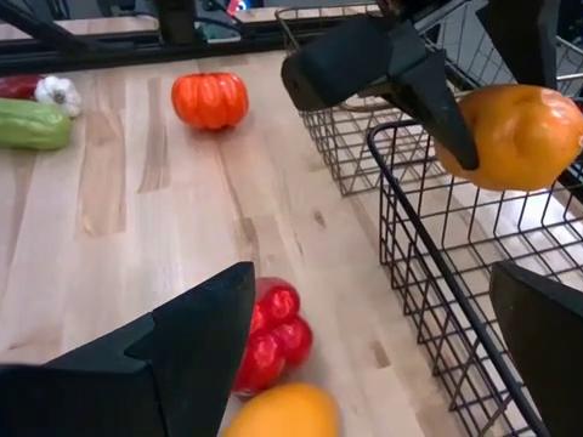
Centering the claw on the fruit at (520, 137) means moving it 7.9 cm to the right and 2.2 cm up.
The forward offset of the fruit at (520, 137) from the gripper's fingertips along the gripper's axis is 10.9 cm.
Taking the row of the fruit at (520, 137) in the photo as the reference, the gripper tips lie below it.
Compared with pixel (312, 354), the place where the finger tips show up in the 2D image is higher.
